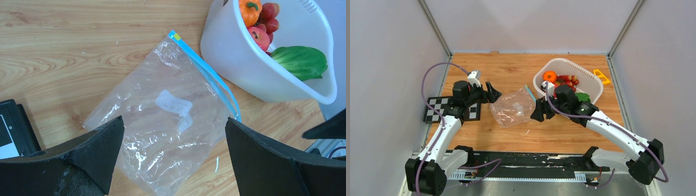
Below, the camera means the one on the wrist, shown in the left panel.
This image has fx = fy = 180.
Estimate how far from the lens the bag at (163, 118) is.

about 34.8 centimetres

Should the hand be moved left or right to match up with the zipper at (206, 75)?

right

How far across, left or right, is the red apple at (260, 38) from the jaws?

18.7 centimetres to the right

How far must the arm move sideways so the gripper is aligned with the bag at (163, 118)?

2.4 centimetres to the left

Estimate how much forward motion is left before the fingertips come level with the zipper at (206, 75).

about 22.8 centimetres

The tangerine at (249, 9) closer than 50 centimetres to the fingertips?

yes

